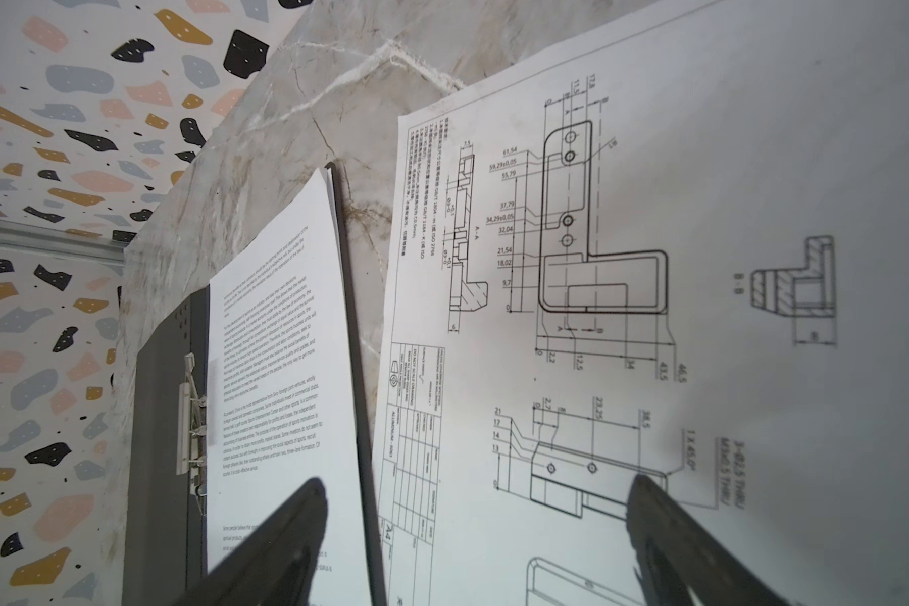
How far do the arm's fingertips sit from the drawing sheet at [682, 263]? Answer in a sentence.
Answer:
The gap is 4 in.
